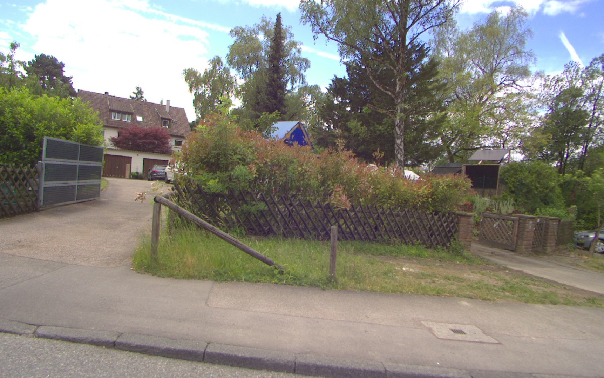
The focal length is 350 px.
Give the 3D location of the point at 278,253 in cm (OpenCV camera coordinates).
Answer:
(-43, 115, 636)

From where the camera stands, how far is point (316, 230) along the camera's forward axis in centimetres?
797

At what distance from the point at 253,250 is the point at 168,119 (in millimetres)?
48761

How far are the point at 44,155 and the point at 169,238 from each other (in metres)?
5.05

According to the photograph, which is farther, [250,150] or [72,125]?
[72,125]

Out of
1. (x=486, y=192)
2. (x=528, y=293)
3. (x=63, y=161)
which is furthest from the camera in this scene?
(x=486, y=192)

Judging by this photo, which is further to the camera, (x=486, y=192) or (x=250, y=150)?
(x=486, y=192)

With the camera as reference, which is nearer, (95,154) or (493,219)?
(95,154)

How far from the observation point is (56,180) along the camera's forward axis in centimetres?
995

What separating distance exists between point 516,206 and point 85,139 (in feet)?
59.3

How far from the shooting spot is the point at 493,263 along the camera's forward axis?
9123 millimetres

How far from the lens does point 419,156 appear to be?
19.9 meters

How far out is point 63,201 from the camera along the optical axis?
9.99m

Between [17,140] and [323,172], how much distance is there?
27.1ft

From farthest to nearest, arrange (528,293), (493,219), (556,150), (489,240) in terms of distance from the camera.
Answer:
(556,150) → (493,219) → (489,240) → (528,293)

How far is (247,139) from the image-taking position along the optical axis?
24.8 feet

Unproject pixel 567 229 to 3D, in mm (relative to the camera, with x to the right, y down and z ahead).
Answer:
(10128, 1501, 13313)

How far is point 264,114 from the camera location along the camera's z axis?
8.84m

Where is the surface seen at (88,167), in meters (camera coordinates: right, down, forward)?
(-6.68, -0.63, 10.76)

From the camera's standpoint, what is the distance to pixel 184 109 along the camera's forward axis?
186 ft

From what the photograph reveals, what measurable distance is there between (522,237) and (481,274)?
485 cm

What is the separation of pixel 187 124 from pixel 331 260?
5176cm

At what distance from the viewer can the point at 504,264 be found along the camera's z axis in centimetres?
929
